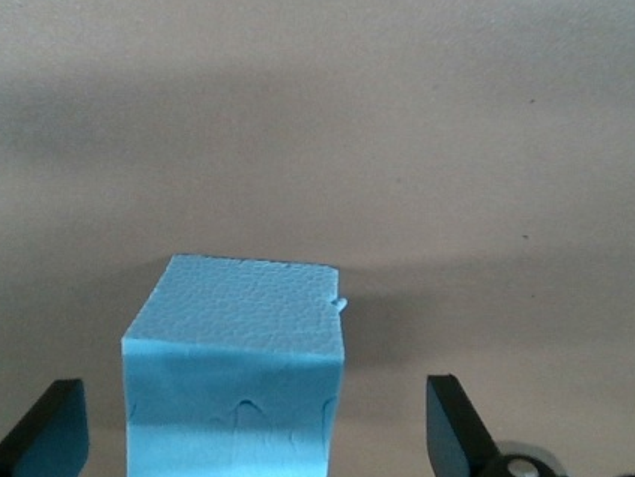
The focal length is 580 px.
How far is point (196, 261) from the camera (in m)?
0.200
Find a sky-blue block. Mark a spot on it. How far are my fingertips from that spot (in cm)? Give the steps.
Where the fingertips would meet: at (257, 389), depth: about 16.4 cm
Sky-blue block: at (234, 354), depth: about 14.4 cm
Ahead = object depth - fingertip depth = 14.4 - 16.4 = -2.0 cm
Right of the fingertips: about -0.5 cm
Down from the fingertips: about -1.6 cm
Total distance = sqrt(ahead^2 + right^2 + down^2) = sqrt((-2.0)^2 + (-0.5)^2 + (-1.6)^2) = 2.6 cm
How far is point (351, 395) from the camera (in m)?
0.219
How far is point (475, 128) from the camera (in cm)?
18.9
